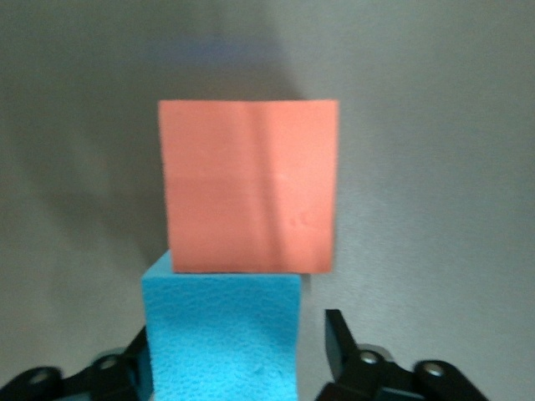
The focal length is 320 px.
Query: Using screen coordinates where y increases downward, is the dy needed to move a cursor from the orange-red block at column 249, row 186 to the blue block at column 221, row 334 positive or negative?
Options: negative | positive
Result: positive
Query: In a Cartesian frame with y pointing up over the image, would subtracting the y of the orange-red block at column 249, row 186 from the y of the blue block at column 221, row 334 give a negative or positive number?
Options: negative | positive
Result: negative
